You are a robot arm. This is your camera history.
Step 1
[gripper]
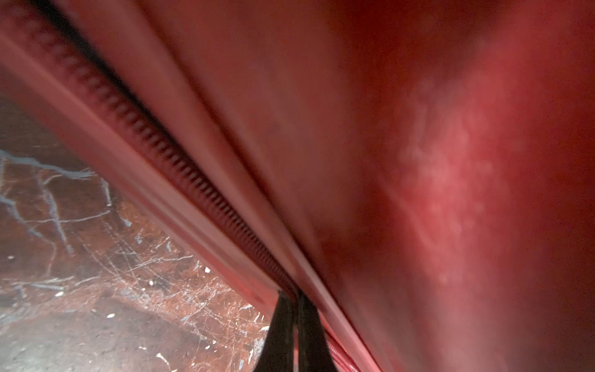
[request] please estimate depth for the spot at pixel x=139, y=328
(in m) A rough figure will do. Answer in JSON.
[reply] {"answer_m": 0.15}
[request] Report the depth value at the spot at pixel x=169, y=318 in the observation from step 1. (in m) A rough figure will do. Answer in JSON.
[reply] {"answer_m": 0.16}
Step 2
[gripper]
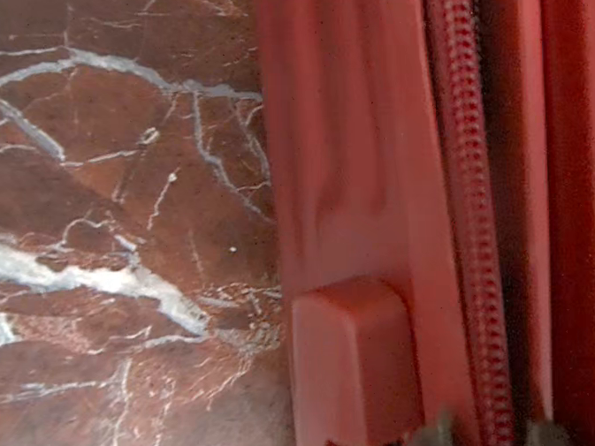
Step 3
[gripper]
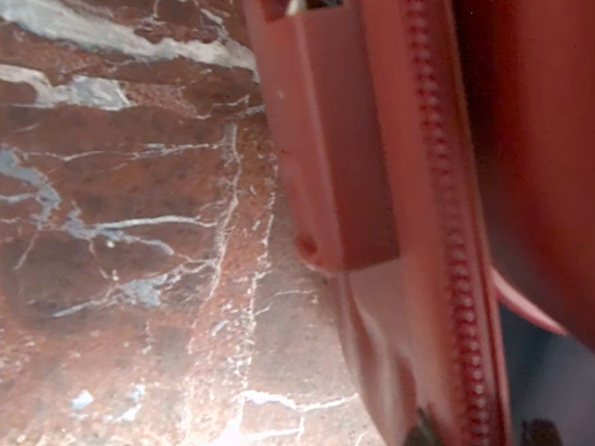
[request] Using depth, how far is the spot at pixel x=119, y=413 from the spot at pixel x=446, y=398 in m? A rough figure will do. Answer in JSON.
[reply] {"answer_m": 0.13}
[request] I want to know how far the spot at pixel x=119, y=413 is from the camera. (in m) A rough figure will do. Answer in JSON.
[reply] {"answer_m": 0.20}
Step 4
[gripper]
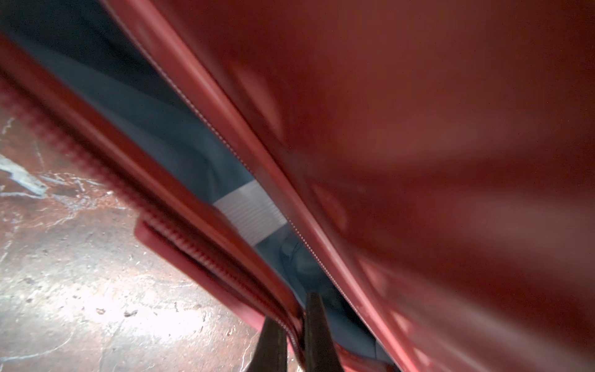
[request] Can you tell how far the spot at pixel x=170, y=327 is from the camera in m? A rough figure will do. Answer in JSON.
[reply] {"answer_m": 0.16}
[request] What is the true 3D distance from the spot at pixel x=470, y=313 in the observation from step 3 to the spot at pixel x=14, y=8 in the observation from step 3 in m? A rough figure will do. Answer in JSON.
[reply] {"answer_m": 0.15}
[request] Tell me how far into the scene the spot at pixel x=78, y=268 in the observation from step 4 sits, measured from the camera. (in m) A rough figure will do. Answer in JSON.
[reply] {"answer_m": 0.13}
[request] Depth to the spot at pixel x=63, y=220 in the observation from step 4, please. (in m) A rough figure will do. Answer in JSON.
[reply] {"answer_m": 0.12}
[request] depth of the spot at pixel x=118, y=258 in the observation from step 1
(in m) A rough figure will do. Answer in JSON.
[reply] {"answer_m": 0.14}
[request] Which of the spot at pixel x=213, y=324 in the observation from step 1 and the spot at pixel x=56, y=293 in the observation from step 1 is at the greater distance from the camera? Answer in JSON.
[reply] {"answer": "spot at pixel x=213, y=324 in the observation from step 1"}
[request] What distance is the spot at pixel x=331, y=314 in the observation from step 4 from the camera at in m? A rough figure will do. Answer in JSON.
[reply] {"answer_m": 0.19}
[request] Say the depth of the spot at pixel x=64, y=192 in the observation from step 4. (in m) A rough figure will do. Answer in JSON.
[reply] {"answer_m": 0.12}
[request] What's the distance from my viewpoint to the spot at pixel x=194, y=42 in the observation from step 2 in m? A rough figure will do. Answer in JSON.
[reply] {"answer_m": 0.20}
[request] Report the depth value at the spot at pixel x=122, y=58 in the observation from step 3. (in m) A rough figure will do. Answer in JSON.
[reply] {"answer_m": 0.18}
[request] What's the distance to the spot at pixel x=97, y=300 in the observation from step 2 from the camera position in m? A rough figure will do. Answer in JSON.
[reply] {"answer_m": 0.19}
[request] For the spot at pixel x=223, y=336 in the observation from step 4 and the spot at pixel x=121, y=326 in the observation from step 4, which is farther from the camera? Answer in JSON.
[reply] {"answer": "spot at pixel x=223, y=336 in the observation from step 4"}
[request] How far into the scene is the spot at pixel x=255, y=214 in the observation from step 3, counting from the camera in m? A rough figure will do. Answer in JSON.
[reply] {"answer_m": 0.19}
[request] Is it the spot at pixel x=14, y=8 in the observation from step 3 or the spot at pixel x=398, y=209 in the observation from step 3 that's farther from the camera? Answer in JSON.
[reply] {"answer": "spot at pixel x=14, y=8 in the observation from step 3"}
